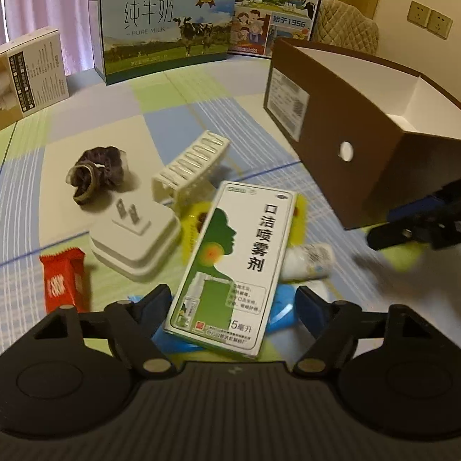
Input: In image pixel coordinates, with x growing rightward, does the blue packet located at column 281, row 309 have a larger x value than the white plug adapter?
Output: yes
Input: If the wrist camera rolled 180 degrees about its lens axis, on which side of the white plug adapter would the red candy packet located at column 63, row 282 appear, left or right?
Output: right
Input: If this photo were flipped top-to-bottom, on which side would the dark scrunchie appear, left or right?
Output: left
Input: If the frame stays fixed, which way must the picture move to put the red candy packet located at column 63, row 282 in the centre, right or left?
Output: right
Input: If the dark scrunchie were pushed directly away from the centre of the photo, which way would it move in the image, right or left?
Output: left
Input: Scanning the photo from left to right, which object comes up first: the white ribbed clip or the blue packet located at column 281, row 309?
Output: the white ribbed clip
